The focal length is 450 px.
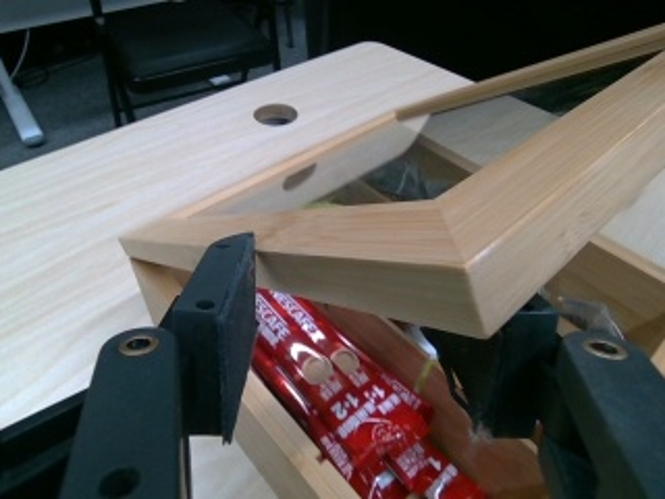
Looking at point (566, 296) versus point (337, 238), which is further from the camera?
point (566, 296)

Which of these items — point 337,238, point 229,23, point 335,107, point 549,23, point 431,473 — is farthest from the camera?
point 229,23

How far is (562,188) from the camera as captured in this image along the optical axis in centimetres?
8.5

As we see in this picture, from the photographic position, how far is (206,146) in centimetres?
45.5

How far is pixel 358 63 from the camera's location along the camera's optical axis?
611 mm

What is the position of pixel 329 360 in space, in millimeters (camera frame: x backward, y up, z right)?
(-226, -56, -2)

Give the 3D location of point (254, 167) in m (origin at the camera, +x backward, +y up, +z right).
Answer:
(-0.433, 0.079, -0.076)

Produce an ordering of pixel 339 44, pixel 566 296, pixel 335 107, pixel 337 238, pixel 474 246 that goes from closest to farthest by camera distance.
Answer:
1. pixel 474 246
2. pixel 337 238
3. pixel 566 296
4. pixel 335 107
5. pixel 339 44

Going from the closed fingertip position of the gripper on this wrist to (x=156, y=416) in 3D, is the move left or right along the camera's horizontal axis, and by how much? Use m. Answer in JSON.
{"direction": "left", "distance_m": 0.025}

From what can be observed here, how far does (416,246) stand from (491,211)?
0.016m

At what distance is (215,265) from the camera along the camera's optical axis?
9.1 cm

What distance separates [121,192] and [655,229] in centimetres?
46.8

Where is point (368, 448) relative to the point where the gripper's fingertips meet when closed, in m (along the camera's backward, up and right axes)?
(-0.089, -0.082, 0.013)

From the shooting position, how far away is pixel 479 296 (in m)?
0.072

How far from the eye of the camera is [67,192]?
392mm

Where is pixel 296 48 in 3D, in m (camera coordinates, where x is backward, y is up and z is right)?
(-2.071, 0.926, -0.171)

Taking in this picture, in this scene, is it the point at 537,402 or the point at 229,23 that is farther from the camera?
the point at 229,23

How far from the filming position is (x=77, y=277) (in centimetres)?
32.5

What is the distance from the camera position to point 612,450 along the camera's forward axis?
53 millimetres

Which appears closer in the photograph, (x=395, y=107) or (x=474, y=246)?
(x=474, y=246)

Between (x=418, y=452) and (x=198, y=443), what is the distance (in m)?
0.121

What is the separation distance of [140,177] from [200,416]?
38.4cm

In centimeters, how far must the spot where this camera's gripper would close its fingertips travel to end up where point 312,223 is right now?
1.9

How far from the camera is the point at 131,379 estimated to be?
2.40 inches

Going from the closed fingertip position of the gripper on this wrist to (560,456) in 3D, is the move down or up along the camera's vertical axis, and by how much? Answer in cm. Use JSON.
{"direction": "down", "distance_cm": 2.3}

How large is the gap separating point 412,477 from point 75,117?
183.9cm
